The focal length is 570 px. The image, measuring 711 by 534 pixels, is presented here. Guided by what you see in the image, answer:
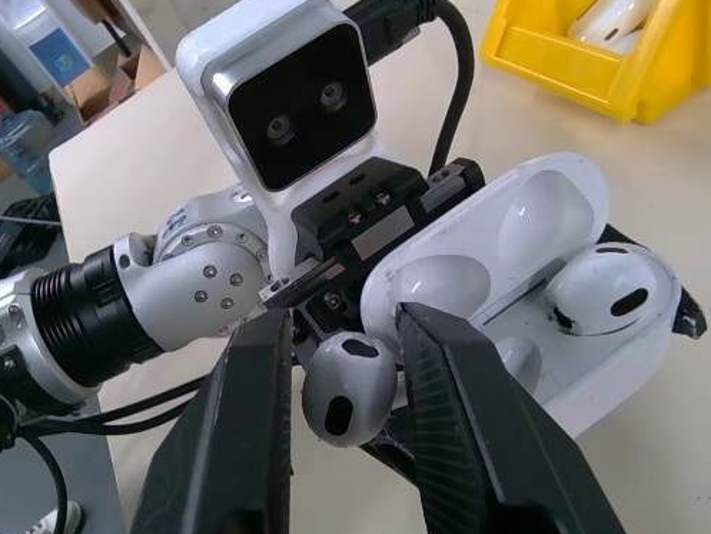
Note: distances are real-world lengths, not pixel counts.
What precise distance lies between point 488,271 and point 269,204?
0.084m

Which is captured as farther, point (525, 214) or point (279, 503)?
point (525, 214)

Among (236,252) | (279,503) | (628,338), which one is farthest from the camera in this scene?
(236,252)

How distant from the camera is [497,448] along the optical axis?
0.064m

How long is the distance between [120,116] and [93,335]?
0.558 meters

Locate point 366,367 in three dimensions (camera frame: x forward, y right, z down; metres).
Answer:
(0.103, 0.002, 0.018)

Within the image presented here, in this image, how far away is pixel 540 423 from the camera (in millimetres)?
69

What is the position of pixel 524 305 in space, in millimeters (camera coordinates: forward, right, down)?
(122, 35, 8)

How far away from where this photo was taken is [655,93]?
295 millimetres

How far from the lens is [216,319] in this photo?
0.792ft

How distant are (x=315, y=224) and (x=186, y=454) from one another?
10.9 centimetres

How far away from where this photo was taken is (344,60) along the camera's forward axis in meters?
0.157

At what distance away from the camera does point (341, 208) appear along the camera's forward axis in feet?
0.539

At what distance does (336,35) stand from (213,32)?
1.28 inches

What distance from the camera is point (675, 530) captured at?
0.182 metres

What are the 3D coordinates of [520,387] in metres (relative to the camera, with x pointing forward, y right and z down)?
(0.074, 0.021, 0.015)

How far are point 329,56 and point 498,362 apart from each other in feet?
0.350

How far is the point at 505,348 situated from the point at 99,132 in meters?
0.719

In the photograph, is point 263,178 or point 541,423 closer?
point 541,423

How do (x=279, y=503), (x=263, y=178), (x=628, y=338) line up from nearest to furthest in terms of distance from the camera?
1. (x=279, y=503)
2. (x=628, y=338)
3. (x=263, y=178)

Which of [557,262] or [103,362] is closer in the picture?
[557,262]

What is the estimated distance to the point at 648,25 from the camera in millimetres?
274

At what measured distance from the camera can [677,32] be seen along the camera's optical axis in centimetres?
27.5
